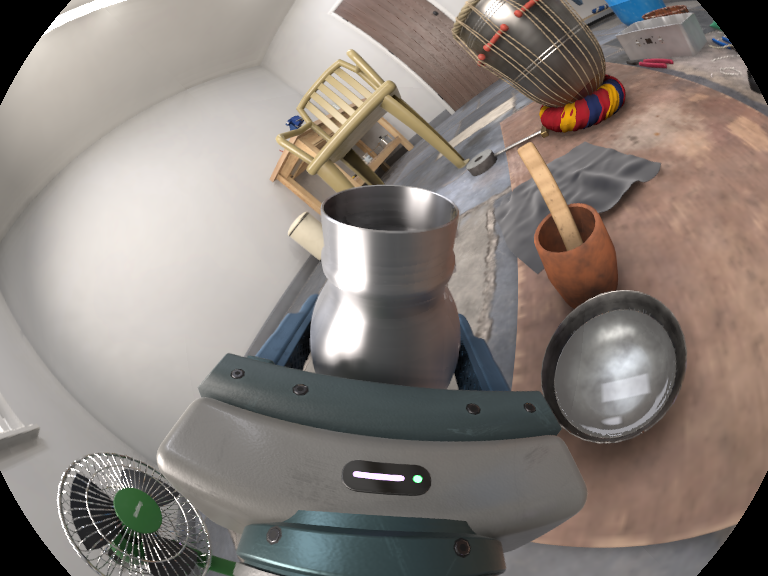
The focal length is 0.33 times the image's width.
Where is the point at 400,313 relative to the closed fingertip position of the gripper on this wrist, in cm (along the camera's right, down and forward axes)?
(0.4, -1.0, -7.6)

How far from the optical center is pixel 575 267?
6.96 inches

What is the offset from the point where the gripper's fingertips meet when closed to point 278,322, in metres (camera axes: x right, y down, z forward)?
(-0.804, 0.243, 1.662)

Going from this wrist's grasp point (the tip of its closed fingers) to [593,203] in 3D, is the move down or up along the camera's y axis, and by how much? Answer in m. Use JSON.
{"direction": "up", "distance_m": 0.140}

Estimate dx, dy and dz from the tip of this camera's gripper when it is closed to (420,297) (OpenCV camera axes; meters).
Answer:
(0.010, -0.016, -0.080)

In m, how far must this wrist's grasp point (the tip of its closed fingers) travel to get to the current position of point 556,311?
0.207

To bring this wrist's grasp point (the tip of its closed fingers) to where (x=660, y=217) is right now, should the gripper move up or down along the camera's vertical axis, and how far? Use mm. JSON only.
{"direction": "up", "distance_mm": 101}

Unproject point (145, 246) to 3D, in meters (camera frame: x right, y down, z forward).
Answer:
(-1.745, -0.304, 1.281)

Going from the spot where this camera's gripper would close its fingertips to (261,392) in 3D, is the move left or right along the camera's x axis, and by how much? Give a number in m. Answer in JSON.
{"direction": "left", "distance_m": 0.036}

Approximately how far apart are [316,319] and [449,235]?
0.065m

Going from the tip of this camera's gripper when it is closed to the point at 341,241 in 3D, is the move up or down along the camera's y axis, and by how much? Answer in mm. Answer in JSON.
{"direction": "up", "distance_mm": 33}

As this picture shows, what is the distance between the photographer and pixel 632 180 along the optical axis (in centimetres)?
20.9

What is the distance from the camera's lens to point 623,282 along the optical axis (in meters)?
0.184

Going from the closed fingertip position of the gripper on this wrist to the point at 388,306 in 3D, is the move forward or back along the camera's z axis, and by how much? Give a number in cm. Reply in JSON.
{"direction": "back", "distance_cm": 7.8}

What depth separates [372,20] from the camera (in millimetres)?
1746

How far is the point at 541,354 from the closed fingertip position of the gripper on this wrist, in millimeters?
182

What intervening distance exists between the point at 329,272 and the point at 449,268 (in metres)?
0.042

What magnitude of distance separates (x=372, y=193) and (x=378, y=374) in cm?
7.5

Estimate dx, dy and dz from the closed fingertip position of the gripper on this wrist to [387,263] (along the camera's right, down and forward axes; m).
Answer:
(-0.001, -0.026, -0.089)

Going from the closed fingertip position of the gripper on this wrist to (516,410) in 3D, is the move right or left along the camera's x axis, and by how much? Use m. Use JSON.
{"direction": "right", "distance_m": 0.039}
